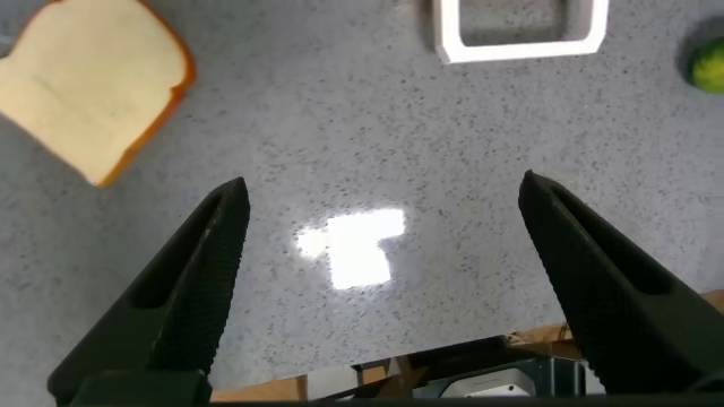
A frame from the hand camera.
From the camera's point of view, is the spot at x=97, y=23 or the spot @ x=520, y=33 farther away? The farther one is the spot @ x=520, y=33.
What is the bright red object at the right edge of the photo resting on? It's green, not red, and rests on the grey speckled surface.
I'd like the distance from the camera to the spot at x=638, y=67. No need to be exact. It's about 0.37 m away.
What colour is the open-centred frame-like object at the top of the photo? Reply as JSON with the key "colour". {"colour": "white"}
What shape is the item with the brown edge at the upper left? It is shaped like a slice of bread, roughly square with rounded corners.
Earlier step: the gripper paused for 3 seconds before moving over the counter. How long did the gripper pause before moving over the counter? The gripper paused for 3 seconds.
